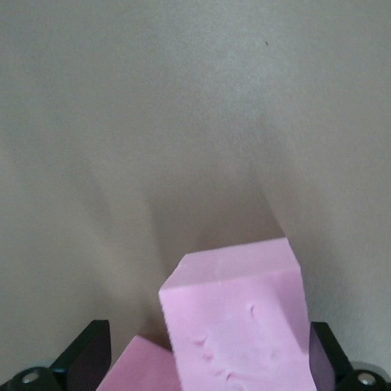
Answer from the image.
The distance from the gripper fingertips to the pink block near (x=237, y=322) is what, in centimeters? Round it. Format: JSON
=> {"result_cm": 2}
